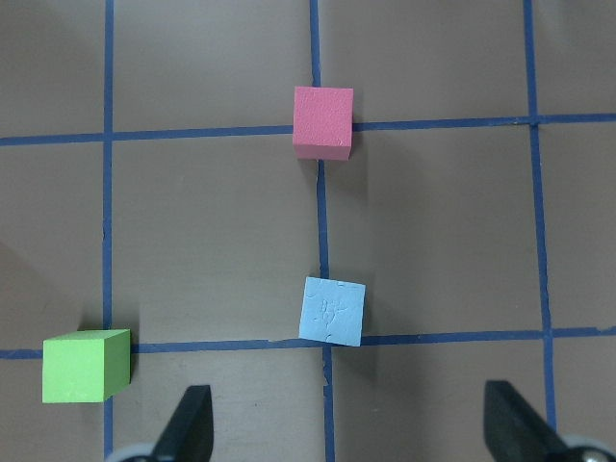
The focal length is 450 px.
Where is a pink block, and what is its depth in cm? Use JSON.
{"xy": [322, 121], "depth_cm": 44.4}
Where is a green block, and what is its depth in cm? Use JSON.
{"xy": [86, 364], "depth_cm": 42.7}
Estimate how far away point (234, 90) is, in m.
0.509
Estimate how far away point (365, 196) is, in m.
0.499
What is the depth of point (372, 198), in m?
0.498
